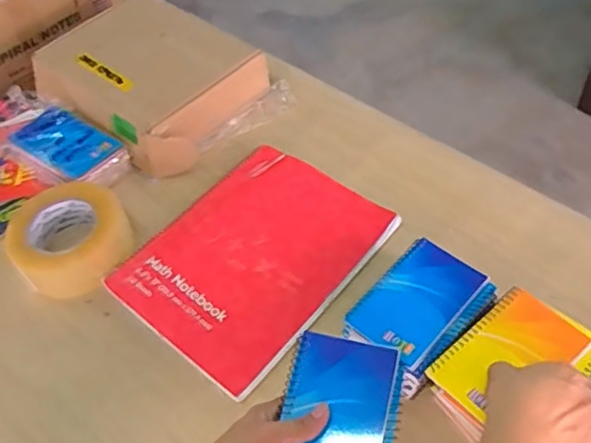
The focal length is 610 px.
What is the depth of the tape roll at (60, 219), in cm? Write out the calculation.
Endpoints: (23, 277), (117, 197)
Actual span ≈ 14.1 cm
Apparent span = √((117 − 23)² + (277 − 197)²) = 123 px
Depth = focal length × actual span / apparent span = 610 × 14.1 / 123 = 69.9 cm
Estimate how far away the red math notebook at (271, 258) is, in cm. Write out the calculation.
Endpoints: (324, 174), (171, 347)
Actual span ≈ 25.8 cm
Apparent span = √((324 − 171)² + (347 − 174)²) = 231 px
Depth = focal length × actual span / apparent span = 610 × 25.8 / 231 = 68.1 cm
